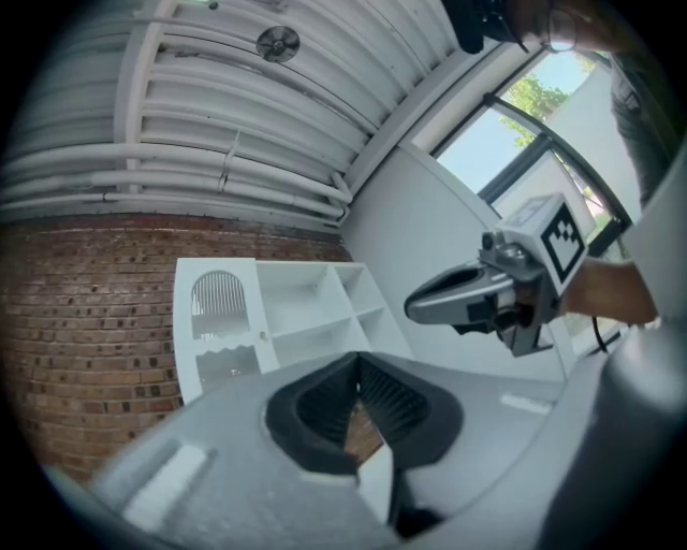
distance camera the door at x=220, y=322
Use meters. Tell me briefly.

Maybe 0.432 metres.

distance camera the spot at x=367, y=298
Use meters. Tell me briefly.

Maybe 1.046 metres.

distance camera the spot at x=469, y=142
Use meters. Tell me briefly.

Maybe 0.943 metres.

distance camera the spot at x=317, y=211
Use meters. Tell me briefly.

Maybe 1.233 metres.

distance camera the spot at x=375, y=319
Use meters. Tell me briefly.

Maybe 0.995 metres.

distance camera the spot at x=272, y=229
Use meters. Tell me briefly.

Maybe 1.188 metres.

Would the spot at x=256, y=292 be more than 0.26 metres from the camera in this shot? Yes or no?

Yes.

